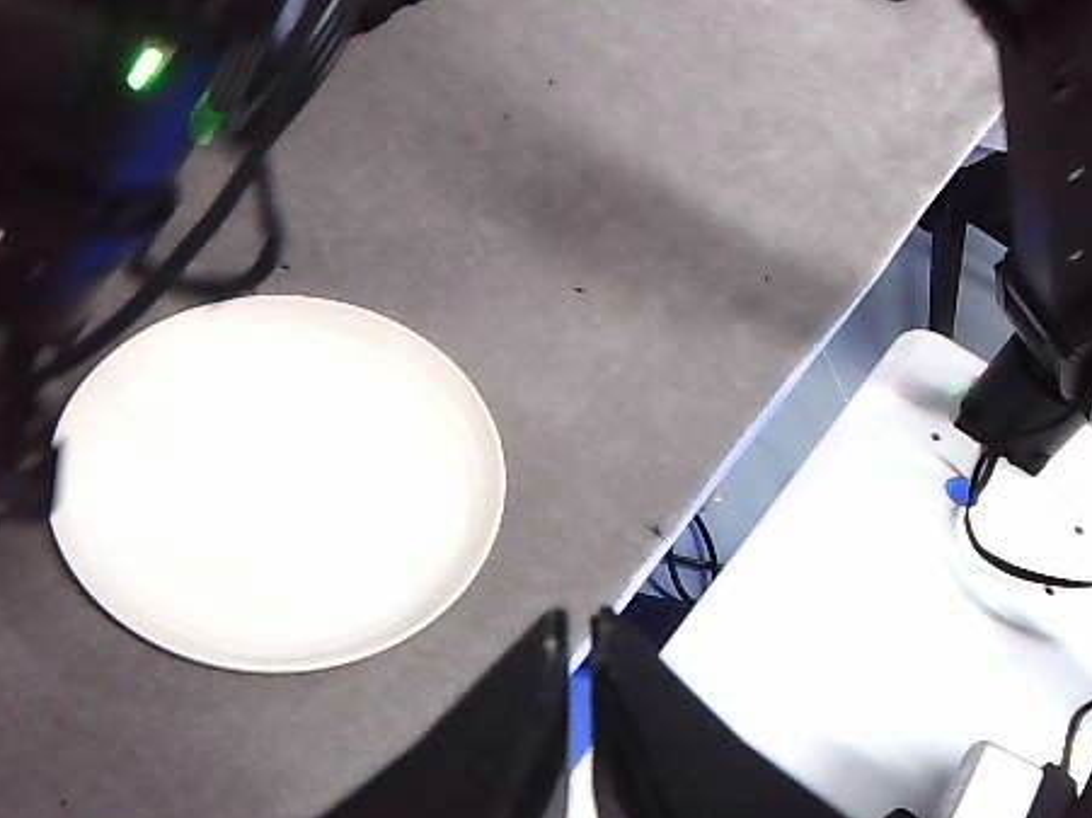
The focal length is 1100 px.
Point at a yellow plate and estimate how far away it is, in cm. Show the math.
Pixel: (279, 485)
Opposite edges: (54, 485), (504, 485)
Size in the image = 504 - 54 = 450 px
Physical size ≈ 19.8 cm
Distance = focal length * physical size / size in the image = 1100 * 19.8 / 450 = 48.4 cm
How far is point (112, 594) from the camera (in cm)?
46.0
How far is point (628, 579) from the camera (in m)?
0.531
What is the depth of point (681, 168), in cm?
71.1
